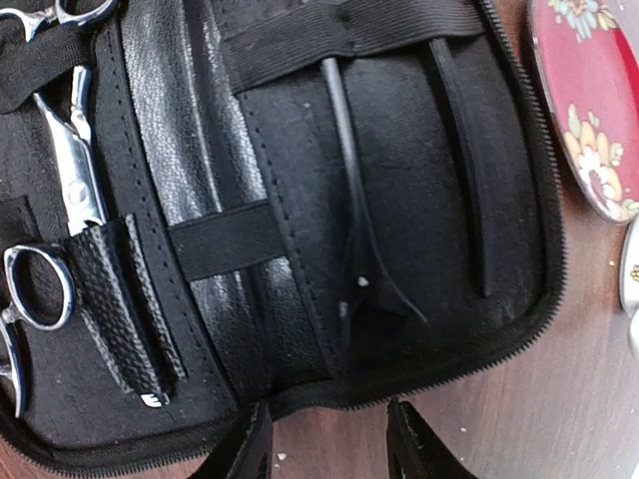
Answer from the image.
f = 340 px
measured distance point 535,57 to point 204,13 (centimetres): 13.6
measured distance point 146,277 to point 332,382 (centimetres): 6.6
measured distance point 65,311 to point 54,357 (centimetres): 2.5
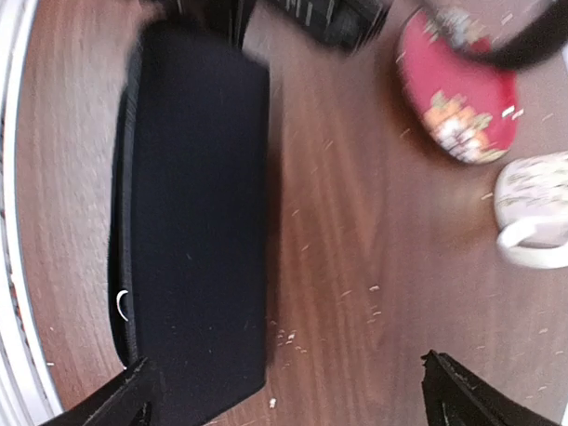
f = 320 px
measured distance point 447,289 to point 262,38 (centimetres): 26.6
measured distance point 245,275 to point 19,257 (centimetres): 18.0
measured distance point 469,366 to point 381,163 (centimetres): 23.4
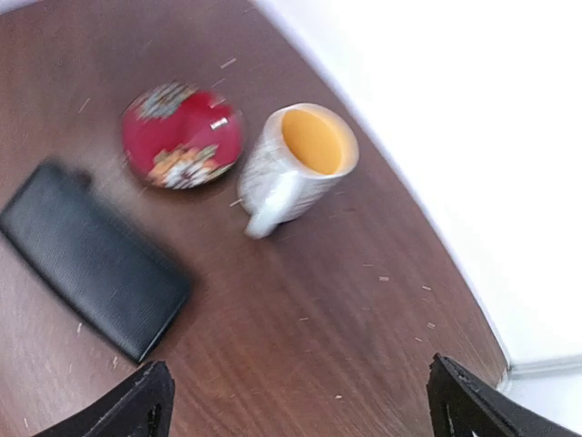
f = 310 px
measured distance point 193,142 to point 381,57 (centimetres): 34.6
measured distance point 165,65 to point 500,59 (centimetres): 49.9
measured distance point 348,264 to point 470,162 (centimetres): 26.0
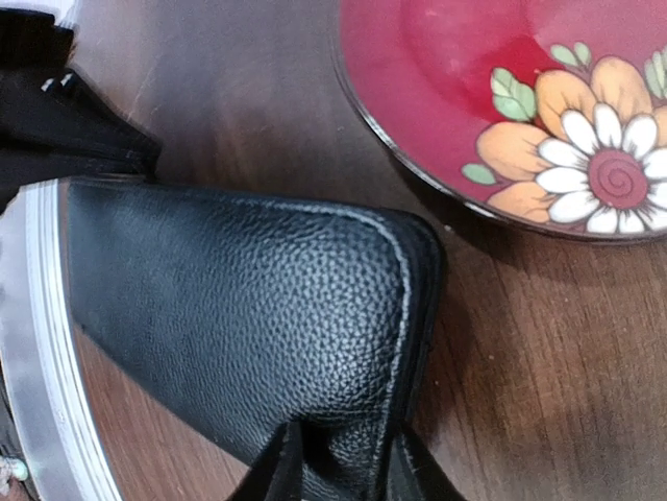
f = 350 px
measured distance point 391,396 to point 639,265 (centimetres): 8.2
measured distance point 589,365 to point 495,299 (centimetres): 3.8
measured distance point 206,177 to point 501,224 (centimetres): 13.1
